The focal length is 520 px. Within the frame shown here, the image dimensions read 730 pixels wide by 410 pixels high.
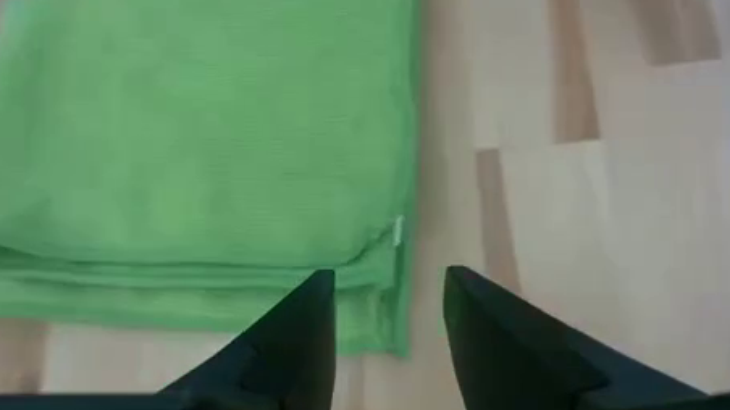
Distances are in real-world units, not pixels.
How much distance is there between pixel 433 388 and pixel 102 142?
0.574 feet

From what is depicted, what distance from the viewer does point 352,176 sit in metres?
0.20

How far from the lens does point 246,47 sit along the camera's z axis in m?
0.23

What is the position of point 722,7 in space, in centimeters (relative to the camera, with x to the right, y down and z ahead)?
(12.9, -7.2, 19.4)

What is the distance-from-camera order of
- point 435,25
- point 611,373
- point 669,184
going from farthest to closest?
point 435,25 → point 669,184 → point 611,373

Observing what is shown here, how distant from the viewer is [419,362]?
7.19 inches

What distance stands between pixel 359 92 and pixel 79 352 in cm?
15.6

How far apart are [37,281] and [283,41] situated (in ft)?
0.48

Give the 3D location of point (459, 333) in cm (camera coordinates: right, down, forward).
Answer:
(1.7, 2.3, 9.6)

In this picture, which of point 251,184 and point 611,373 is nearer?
point 611,373

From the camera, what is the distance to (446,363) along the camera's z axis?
0.18 meters

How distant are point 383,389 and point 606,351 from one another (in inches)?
4.86

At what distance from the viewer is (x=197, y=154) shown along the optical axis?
219mm

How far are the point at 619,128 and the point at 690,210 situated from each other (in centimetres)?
3.6

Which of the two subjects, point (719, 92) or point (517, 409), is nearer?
point (517, 409)

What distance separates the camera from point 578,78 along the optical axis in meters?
0.20

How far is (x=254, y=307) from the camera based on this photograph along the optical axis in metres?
0.19

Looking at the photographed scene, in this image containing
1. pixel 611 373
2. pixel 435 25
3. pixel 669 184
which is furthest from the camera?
pixel 435 25

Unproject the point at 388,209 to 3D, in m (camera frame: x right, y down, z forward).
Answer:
(0.008, 0.001, 0.196)

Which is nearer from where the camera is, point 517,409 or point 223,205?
point 517,409

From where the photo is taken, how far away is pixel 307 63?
0.22 metres

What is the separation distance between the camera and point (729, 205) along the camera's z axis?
0.18m

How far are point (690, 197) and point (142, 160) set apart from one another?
211mm
